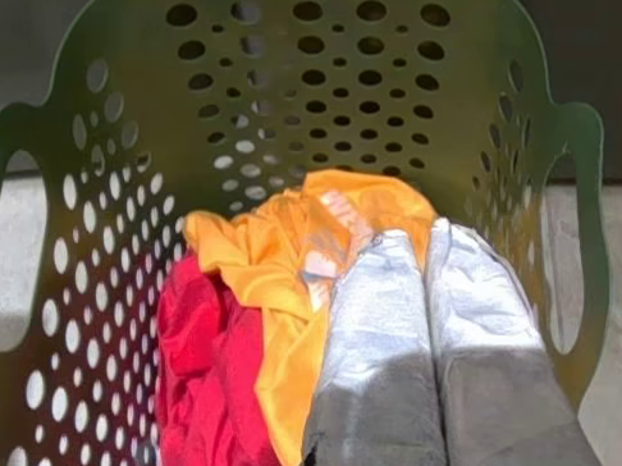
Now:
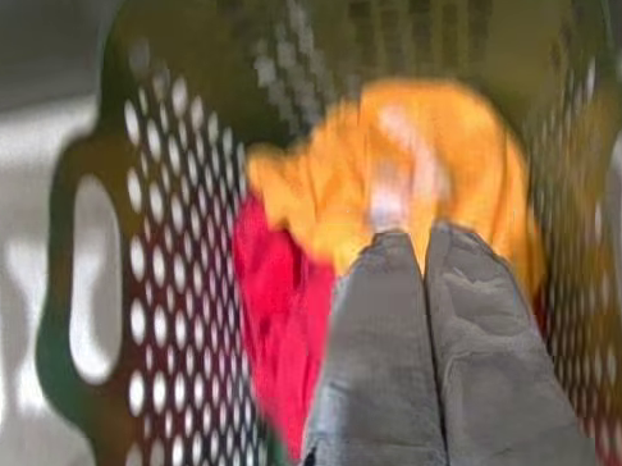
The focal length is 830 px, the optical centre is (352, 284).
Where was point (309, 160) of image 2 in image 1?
[248, 225]
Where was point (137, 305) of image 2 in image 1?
[52, 301]
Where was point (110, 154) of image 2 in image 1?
[52, 142]
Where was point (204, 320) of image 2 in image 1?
[119, 357]
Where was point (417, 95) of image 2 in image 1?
[359, 184]
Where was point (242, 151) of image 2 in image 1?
[181, 218]
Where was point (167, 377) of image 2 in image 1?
[70, 391]
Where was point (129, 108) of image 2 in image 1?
[79, 119]
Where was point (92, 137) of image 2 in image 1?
[36, 112]
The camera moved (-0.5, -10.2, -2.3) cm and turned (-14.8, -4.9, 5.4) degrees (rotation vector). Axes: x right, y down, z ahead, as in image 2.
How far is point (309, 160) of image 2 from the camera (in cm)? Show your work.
Same point in image 1: (248, 225)
Lens distortion: small
Without the rotation = (248, 225) rotated by (14.8, 4.9, -5.4) degrees = (300, 9)
Parallax in y = 9 - 160 = -151 px
Pixels from centre = 9 - 284 = -275 px
Depth = (focal length × move down - pixels from centre × move ahead) / parallax = (830 × (-10.2) - (-275) × (-2.3)) / (-151) = (-8466 - 632.5) / (-151) = -9098.5 / (-151) = 60.3 cm
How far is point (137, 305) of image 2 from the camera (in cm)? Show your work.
Same point in image 1: (52, 301)
Lens distortion: small
Without the rotation = (52, 301) rotated by (14.8, 4.9, -5.4) degrees = (117, 111)
Parallax in y = 111 - 305 = -194 px
Pixels from centre = 111 - 284 = -173 px
Depth = (focal length × move down - pixels from centre × move ahead) / parallax = (830 × (-10.2) - (-173) × (-2.3)) / (-194) = (-8466 - 397.9) / (-194) = -8863.9 / (-194) = 45.7 cm
